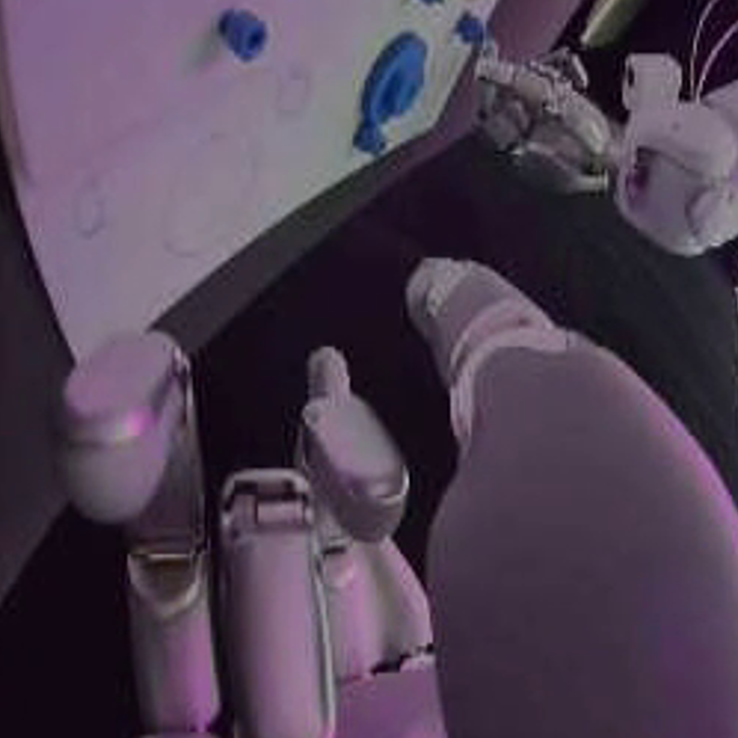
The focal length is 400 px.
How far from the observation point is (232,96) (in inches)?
6.54

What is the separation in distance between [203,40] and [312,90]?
101mm

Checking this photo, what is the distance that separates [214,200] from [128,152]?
0.240 feet

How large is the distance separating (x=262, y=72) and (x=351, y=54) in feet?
0.24

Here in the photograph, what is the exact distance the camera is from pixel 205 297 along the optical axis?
0.27m

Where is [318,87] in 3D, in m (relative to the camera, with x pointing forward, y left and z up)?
(0.218, 0.033, 0.132)

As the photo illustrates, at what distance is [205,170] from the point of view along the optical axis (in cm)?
18.5

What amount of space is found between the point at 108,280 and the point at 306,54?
0.13 metres

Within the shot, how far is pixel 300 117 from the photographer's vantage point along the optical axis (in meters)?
0.22

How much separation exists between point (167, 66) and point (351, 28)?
0.12 m

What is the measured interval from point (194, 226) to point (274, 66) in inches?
3.04

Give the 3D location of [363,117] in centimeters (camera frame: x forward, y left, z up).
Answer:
(28.4, 0.8, 15.2)

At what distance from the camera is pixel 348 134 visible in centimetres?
28.6

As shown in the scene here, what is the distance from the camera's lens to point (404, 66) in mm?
254

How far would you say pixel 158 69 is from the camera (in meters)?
0.12

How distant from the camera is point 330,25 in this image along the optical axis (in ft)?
0.61

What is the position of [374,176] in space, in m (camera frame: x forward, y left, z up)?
(0.409, -0.003, 0.163)

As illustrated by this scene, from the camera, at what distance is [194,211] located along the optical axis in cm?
19.7
